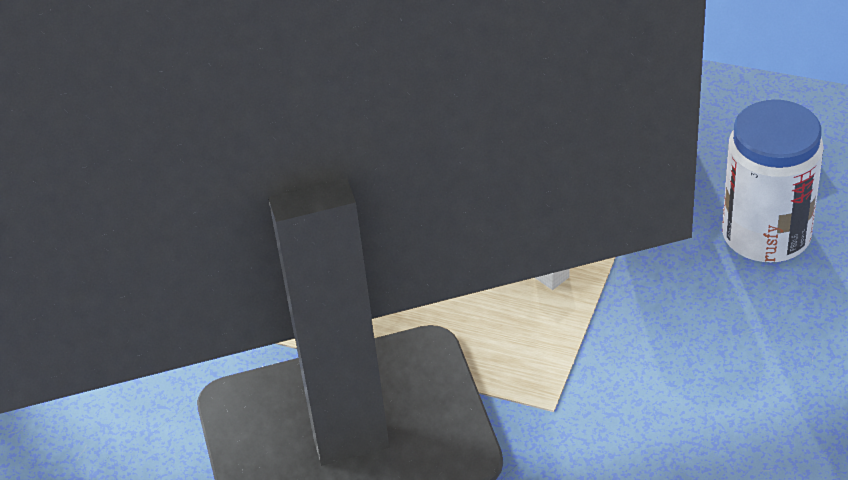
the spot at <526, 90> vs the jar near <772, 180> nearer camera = spot at <526, 90>
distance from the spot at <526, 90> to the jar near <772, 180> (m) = 0.3
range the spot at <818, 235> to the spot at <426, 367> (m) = 0.4
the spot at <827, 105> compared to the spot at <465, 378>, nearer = spot at <465, 378>
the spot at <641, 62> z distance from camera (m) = 1.2
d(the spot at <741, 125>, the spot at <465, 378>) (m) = 0.3
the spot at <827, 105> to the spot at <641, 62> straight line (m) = 0.5
